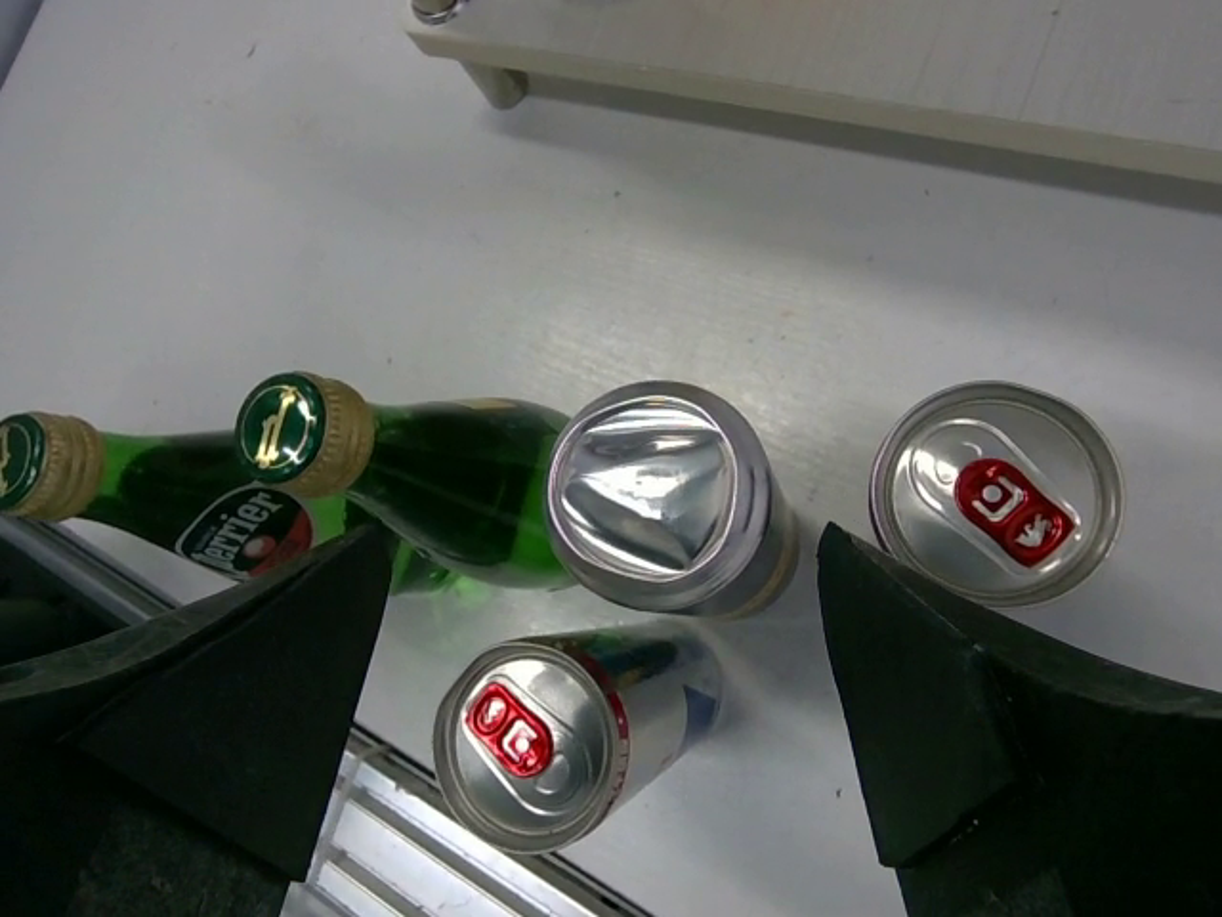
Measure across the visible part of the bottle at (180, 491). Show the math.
Physical span ≈ 3.6 cm
Edge pixels: (164, 547), (198, 433)
Span in the image = √((198 − 164)² + (547 − 433)²) = 119 px
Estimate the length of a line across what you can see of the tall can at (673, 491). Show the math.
Physical span ≈ 5.4 cm
Edge pixels: (673, 383), (673, 612)
Span in the image = 612 − 383 = 229 px
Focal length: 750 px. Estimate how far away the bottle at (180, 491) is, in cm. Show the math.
Distance from the camera = focal length × physical span / span in the image = 750 × 3.6 / 119 = 22.7 cm
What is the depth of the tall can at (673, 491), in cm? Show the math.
Distance from the camera = focal length × physical span / span in the image = 750 × 5.4 / 229 = 17.7 cm
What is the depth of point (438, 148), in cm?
40.2
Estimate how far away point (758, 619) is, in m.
0.31
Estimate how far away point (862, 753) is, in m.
0.12
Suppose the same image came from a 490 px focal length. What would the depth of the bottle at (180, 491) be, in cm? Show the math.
Distance from the camera = focal length × physical span / span in the image = 490 × 3.6 / 119 = 14.8 cm
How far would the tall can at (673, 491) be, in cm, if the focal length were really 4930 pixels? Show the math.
Distance from the camera = focal length × physical span / span in the image = 4930 × 5.4 / 229 = 116.3 cm
